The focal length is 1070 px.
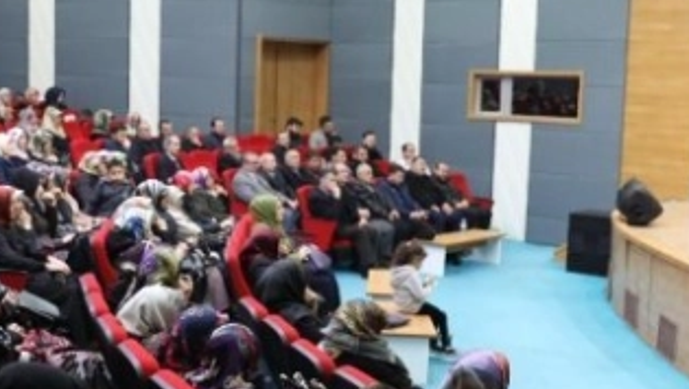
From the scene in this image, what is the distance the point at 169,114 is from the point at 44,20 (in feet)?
7.77

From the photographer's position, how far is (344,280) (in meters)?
9.09

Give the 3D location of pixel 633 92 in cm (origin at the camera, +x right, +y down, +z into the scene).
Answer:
(296, -104, 1141)

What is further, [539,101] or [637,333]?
[539,101]

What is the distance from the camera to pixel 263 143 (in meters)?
12.5

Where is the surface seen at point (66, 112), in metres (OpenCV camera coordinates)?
(-3.39, -1.00, 12.90)

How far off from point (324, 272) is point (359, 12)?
23.6 feet

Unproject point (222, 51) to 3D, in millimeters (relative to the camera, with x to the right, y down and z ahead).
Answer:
(-1502, -1744, 13080)

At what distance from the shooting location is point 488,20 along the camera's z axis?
12.5 metres

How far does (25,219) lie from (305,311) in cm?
224

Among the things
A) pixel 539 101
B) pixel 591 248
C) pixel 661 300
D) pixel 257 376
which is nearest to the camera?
pixel 257 376

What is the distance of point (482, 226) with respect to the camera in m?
11.1

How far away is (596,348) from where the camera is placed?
695 cm

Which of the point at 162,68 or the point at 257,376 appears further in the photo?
the point at 162,68

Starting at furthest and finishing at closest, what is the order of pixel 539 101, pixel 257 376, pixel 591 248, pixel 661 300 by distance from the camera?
pixel 539 101, pixel 591 248, pixel 661 300, pixel 257 376

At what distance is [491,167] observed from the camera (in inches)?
490

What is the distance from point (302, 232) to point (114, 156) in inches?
67.1

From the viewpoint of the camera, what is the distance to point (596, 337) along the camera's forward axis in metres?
7.28

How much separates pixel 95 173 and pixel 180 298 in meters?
4.74

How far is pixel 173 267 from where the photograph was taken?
4950mm

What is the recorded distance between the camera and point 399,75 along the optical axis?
1315 cm

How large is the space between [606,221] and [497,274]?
3.44 ft

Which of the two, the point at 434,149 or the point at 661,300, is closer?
the point at 661,300
